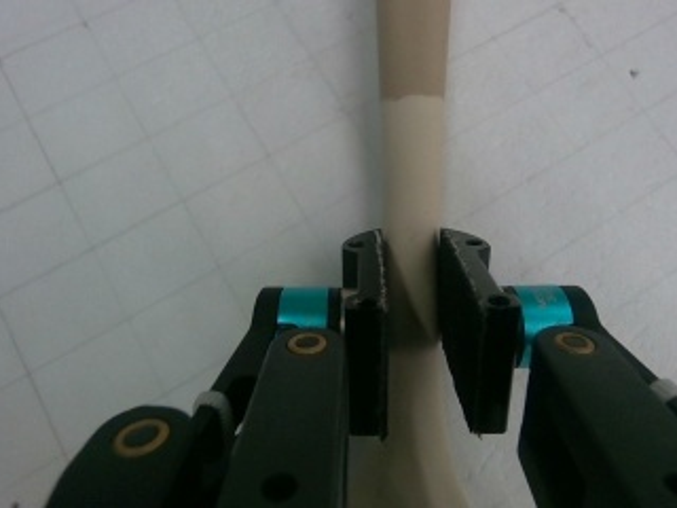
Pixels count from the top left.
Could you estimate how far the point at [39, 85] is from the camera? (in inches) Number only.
4.7
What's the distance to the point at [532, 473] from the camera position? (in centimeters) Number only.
6.9
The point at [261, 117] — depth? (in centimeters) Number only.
11.7
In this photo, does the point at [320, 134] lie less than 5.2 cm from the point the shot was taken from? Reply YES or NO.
NO
